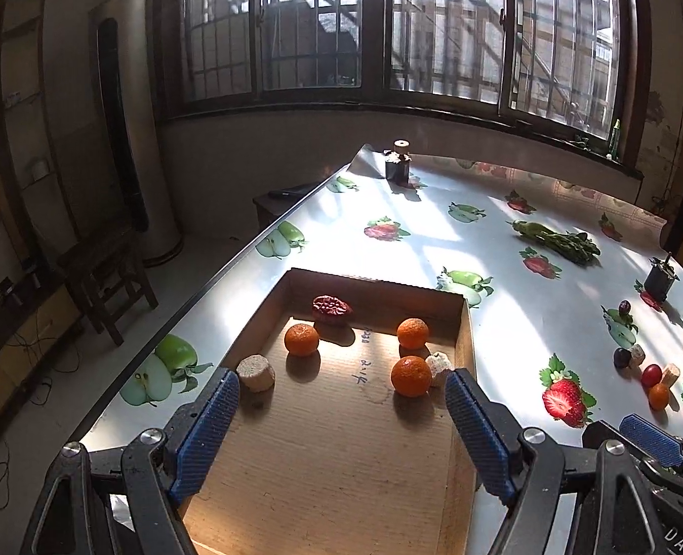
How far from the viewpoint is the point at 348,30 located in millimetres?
1168

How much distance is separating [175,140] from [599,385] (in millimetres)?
2164

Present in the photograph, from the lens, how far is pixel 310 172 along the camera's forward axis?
60.26 inches

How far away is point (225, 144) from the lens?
157.3 centimetres

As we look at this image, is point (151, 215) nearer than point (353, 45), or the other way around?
point (353, 45)

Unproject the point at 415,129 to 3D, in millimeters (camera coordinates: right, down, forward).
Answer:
(326, -659, 1245)

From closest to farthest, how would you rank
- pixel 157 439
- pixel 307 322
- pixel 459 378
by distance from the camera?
1. pixel 157 439
2. pixel 459 378
3. pixel 307 322

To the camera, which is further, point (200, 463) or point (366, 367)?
point (366, 367)

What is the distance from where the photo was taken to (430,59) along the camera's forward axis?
115.3 cm

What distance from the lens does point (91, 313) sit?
124.5cm

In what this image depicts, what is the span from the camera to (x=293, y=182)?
1587 mm

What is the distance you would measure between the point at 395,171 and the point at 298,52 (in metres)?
1.249

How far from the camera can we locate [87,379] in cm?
104.1

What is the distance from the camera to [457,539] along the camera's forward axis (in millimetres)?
135

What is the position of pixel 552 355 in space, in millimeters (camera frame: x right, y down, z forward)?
(241, 87, 289)

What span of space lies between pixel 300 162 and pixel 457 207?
3.639ft

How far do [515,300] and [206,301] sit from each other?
0.385 m

